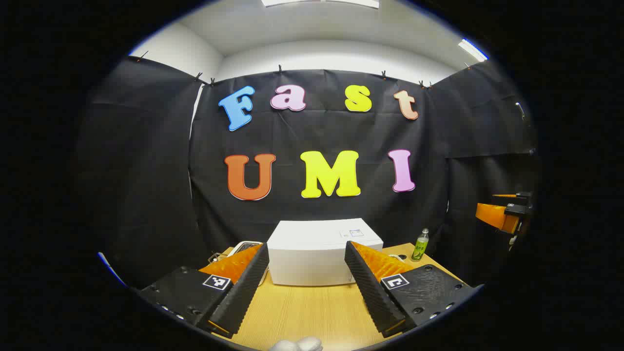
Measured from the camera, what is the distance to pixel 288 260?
43.0cm

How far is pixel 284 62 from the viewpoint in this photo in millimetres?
830

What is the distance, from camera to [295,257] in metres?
0.428

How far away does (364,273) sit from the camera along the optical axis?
0.088 meters

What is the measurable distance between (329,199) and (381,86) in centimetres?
98.2

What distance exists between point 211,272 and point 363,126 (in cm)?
97.8

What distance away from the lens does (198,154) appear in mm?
760

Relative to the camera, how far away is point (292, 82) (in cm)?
84.1

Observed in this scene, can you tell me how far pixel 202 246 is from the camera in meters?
0.726

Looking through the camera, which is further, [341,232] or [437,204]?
[437,204]

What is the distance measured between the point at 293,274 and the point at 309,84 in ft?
3.758

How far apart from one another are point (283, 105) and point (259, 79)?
0.330 meters

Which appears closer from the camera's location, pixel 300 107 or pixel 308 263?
pixel 308 263

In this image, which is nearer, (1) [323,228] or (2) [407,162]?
(1) [323,228]

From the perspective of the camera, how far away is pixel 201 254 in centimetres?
70.1

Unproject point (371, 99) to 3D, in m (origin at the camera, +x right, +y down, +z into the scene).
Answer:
(0.403, -0.592, 0.858)

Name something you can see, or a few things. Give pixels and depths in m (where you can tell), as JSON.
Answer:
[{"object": "green bottle", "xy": [420, 245], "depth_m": 0.504}, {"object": "wooden table", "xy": [307, 312]}, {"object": "white microwave oven", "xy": [321, 251], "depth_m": 0.425}]

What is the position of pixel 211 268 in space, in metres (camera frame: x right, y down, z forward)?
(-0.076, 0.078, 0.082)
